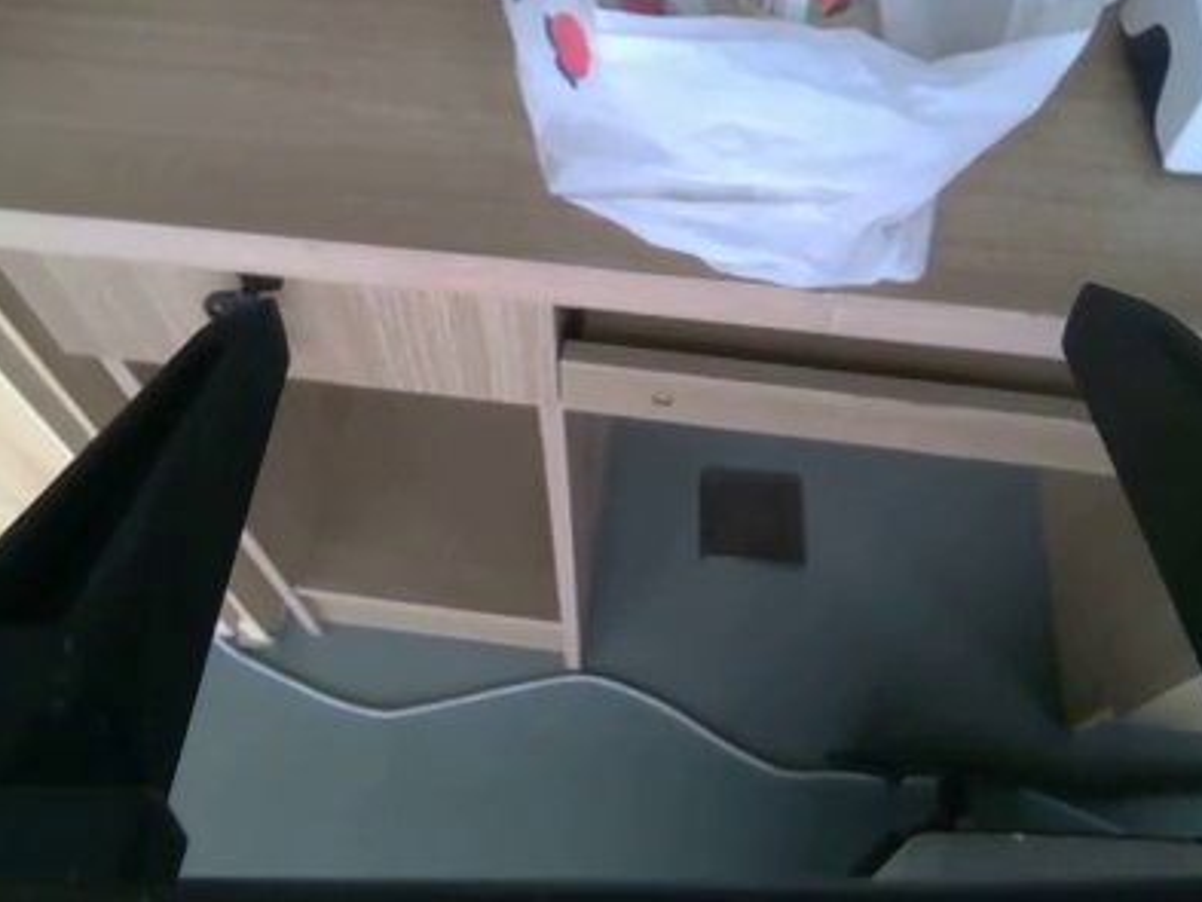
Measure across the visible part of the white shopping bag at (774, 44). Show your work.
Physical size ≈ 22.9 cm
Endpoints: (515, 44), (1084, 44)
Apparent size = 1084 - 515 = 569 px
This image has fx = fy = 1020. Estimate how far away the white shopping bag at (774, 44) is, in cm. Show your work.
Depth = focal length · physical size / apparent size = 1020 · 22.9 / 569 = 41.1 cm
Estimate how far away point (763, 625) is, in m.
1.070
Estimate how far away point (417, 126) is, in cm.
47.8
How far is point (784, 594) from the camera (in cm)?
108.9
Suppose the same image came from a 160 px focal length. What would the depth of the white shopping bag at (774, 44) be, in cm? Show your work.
Depth = focal length · physical size / apparent size = 160 · 22.9 / 569 = 6.4 cm
